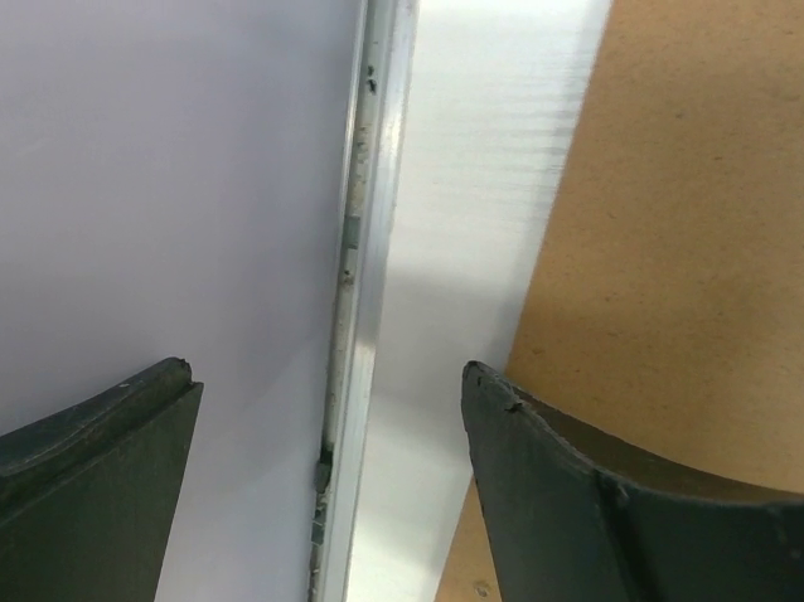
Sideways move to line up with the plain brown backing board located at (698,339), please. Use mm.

Right: 82 mm.

